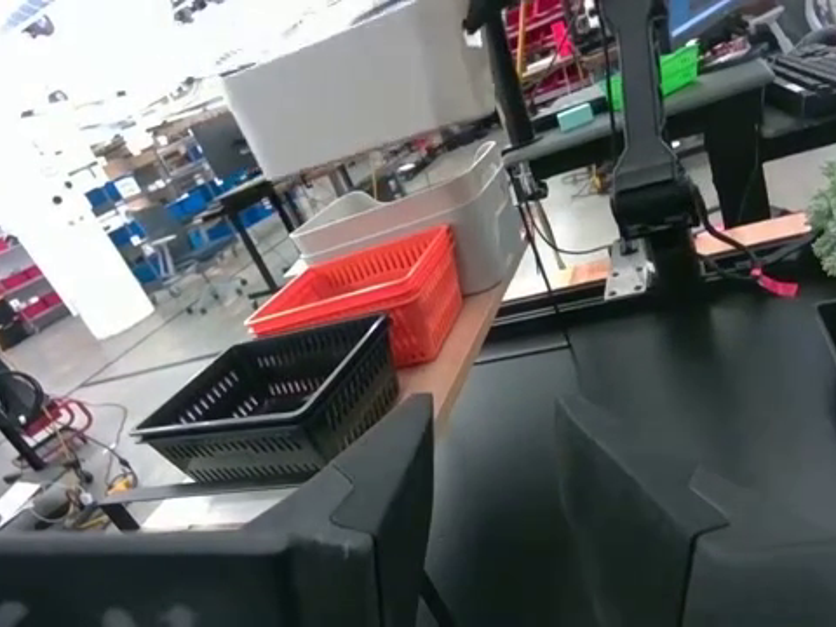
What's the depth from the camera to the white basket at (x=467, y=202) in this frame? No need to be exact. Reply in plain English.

Roughly 470 millimeters from the viewpoint.

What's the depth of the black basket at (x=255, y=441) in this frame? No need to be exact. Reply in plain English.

Roughly 325 millimeters from the viewpoint.

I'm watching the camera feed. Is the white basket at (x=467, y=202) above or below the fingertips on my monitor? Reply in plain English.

In the photo, the white basket at (x=467, y=202) is above the fingertips.

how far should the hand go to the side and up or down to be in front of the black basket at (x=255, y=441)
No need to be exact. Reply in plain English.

Move 120 millimeters to the left and 122 millimeters down to align with the black basket at (x=255, y=441).

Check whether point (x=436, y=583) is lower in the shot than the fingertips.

Yes.

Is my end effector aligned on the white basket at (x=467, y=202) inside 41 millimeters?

Yes.

